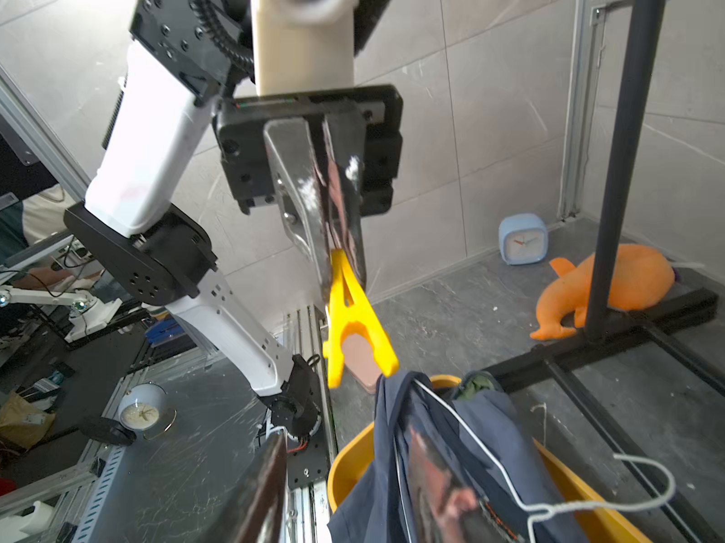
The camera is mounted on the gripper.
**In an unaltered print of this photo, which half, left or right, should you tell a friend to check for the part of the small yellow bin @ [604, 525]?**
Right.

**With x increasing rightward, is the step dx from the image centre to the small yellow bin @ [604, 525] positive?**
Yes.

